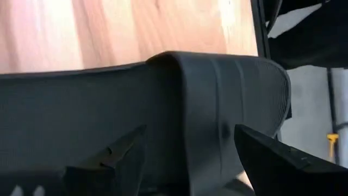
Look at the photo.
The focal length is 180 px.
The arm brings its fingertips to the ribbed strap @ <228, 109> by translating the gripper 2.6 cm right, 0.9 cm up and 1.3 cm forward.
